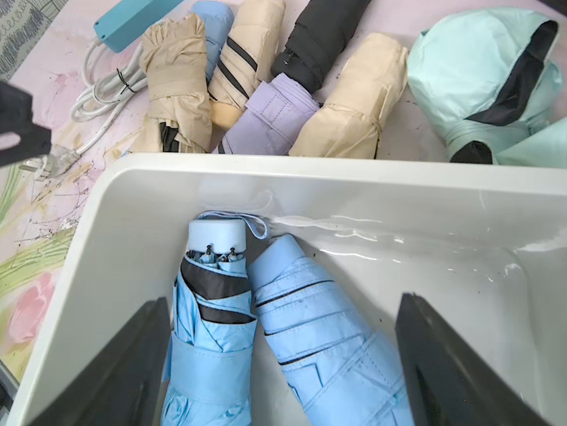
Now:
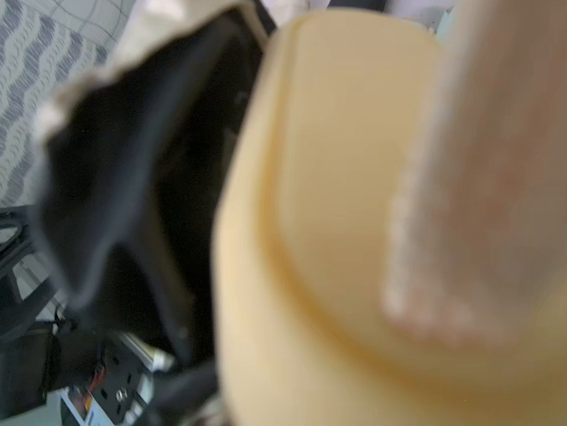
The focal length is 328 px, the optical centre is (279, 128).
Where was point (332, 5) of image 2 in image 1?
[308, 10]
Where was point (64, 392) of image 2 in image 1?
out of view
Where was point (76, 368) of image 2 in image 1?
out of view
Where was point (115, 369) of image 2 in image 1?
out of view
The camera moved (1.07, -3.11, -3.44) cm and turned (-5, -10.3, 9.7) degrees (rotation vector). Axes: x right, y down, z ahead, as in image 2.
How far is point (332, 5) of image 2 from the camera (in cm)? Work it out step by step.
Same point in image 1: (308, 10)
Lens distortion: small, but non-square pixels can throw off triangulation
Estimated depth: about 38.4 cm
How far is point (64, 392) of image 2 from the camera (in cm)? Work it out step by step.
Same point in image 1: out of view, so can't triangulate
Estimated depth: about 43.1 cm
